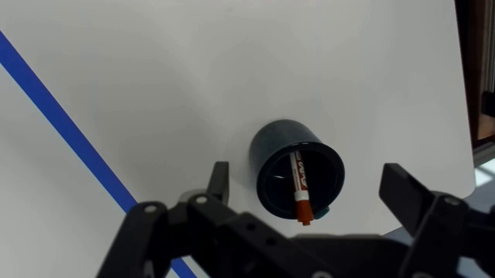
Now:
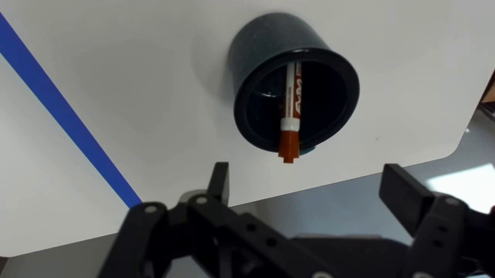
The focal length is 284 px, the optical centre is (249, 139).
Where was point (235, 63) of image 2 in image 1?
[253, 161]
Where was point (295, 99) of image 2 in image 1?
[300, 176]
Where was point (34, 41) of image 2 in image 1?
[125, 177]
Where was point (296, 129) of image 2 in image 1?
[306, 198]
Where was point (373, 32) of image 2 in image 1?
[349, 115]
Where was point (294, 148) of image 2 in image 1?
[308, 213]
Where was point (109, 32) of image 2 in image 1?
[169, 160]
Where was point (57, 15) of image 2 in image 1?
[138, 157]
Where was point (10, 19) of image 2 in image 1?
[111, 167]
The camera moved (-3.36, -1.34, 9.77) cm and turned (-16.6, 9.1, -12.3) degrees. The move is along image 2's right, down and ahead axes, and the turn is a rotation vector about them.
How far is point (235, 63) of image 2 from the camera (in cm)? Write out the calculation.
Match in image 1: (253, 161)
Lens distortion: small
Without the rotation = (253, 161) rotated by (16.6, -9.1, 12.3) degrees = (211, 73)
Parallax in x = 211 - 235 = -24 px
Pixels from centre = 211 - 249 = -38 px
Depth = (focal length * move right - pixels from centre * move ahead) / parallax = (284 * (-3.36) - (-38) * 9.77) / (-24) = (-954.24 - (-371.26)) / (-24) = -582.98 / (-24) = 24.3 cm
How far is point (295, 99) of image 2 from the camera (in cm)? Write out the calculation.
Match in image 1: (300, 176)
Lens distortion: small
Without the rotation = (300, 176) rotated by (16.6, -9.1, 12.3) degrees = (254, 99)
Parallax in x = 254 - 295 = -41 px
Pixels from centre = 254 - 249 = 5 px
Depth = (focal length * move right - pixels from centre * move ahead) / parallax = (284 * (-3.36) - 5 * 9.77) / (-41) = (-954.24 - 48.85) / (-41) = -1003.09 / (-41) = 24.5 cm
